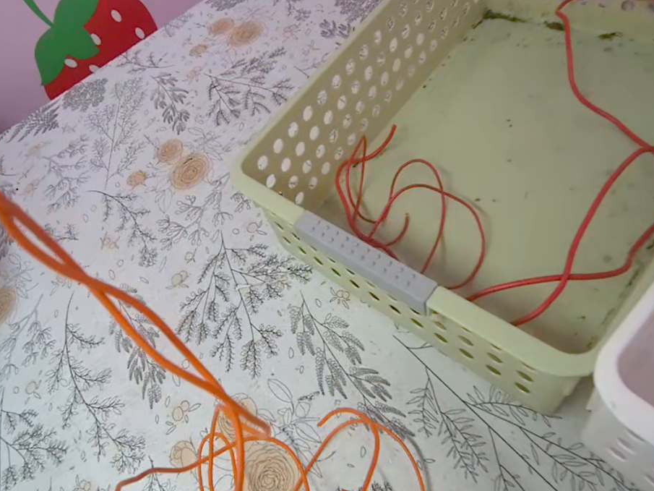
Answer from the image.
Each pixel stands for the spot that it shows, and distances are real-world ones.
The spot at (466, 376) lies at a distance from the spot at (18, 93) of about 61.8cm.
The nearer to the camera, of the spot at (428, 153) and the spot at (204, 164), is the spot at (428, 153).
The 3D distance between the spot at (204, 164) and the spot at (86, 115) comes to 19.3cm.
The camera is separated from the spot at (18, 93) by 58.8cm.
